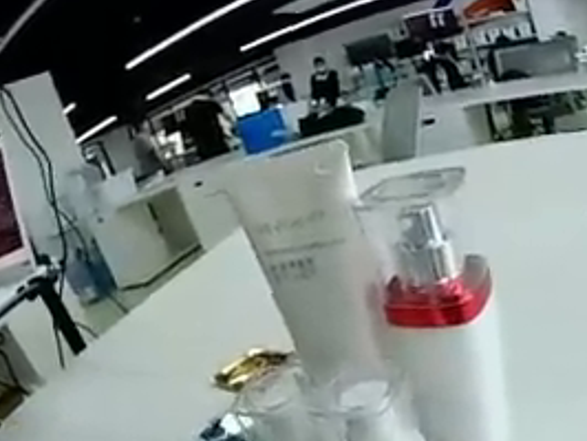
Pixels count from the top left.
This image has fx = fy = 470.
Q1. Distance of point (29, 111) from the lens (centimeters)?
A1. 411 cm

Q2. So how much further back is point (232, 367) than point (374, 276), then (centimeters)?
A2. 25 cm

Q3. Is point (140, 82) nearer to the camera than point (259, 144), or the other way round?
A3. point (259, 144)

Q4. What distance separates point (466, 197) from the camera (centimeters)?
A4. 70 cm

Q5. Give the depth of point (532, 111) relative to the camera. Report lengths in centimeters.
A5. 307 cm

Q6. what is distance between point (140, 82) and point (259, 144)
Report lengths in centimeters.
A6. 327 cm

